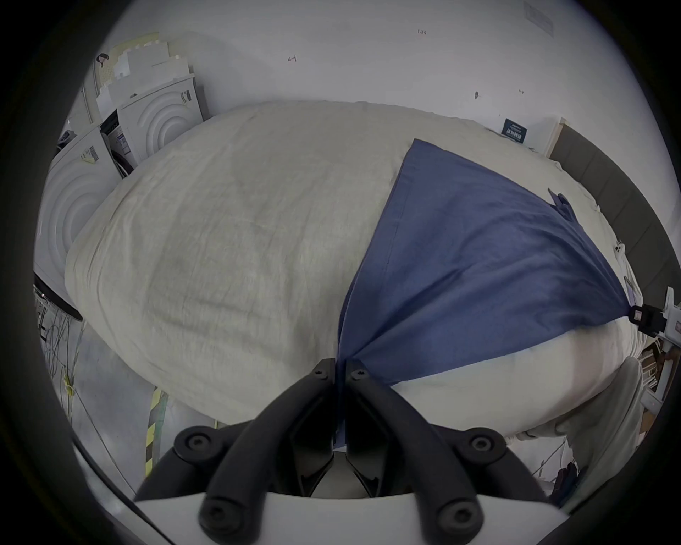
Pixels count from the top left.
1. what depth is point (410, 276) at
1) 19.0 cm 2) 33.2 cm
1
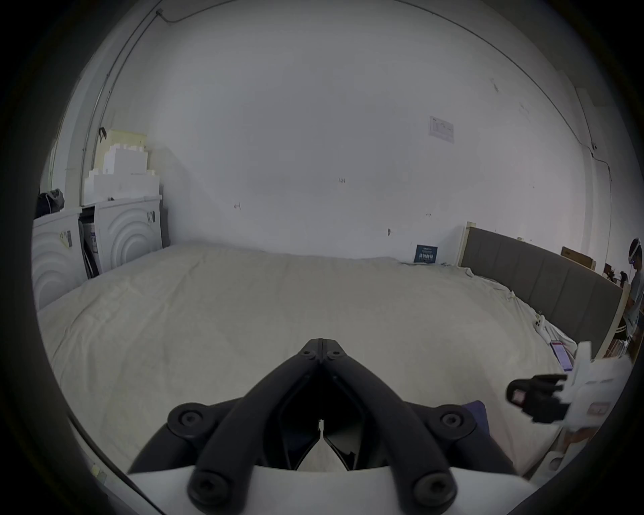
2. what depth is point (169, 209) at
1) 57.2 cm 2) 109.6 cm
2
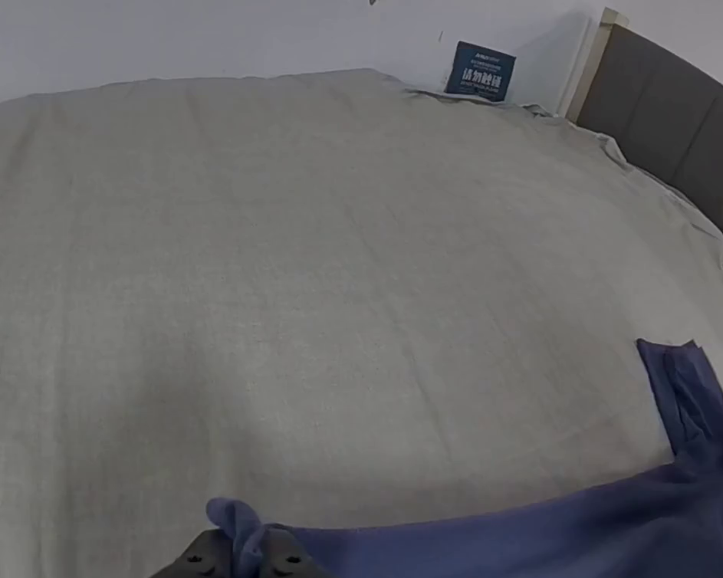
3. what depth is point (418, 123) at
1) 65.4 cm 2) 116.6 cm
1
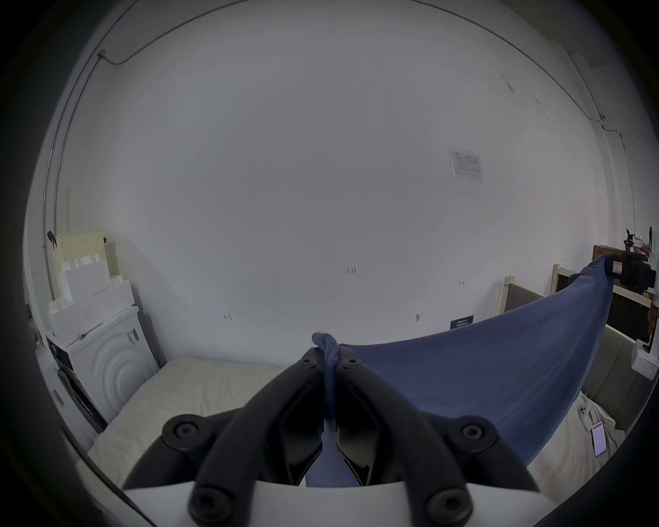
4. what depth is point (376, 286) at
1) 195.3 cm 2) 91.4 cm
2
